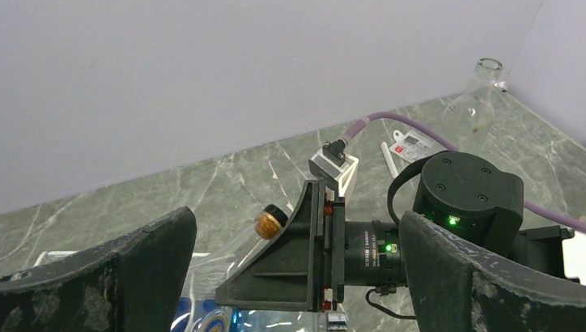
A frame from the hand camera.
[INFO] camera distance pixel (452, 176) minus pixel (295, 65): -38.5 cm
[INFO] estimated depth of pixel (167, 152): 63.7 cm
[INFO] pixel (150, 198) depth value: 60.7 cm
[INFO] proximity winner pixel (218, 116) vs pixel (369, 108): Pixel (218, 116)
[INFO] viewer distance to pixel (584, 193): 59.3 cm
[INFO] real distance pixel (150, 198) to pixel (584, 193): 76.7 cm
